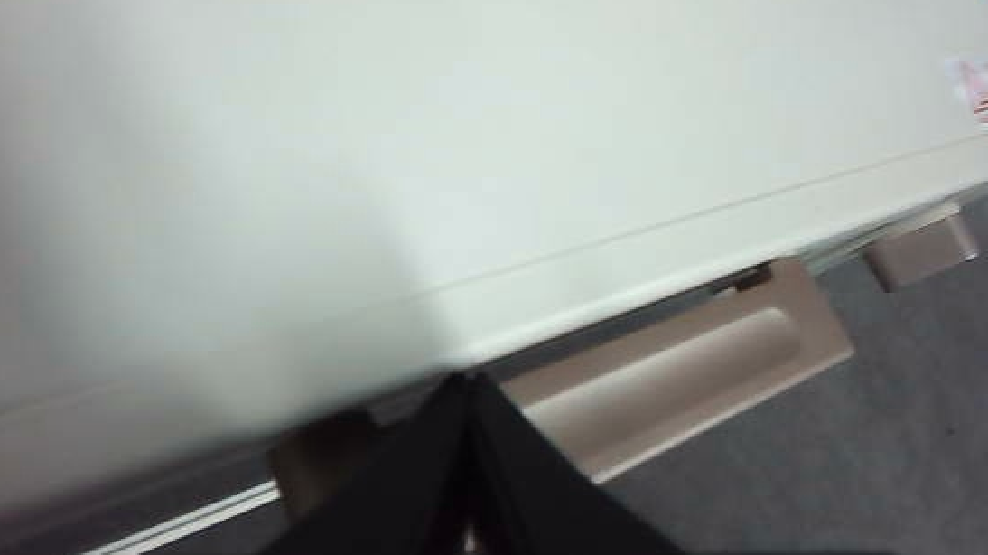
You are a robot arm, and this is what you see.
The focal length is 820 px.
Compared with the fingertips, the beige bar handle at x=680, y=380 sits off to the side by 4.3 cm right.
Depth-wise, along the approach, the beige bar handle at x=680, y=380 lies in front of the fingers by 4.3 cm.
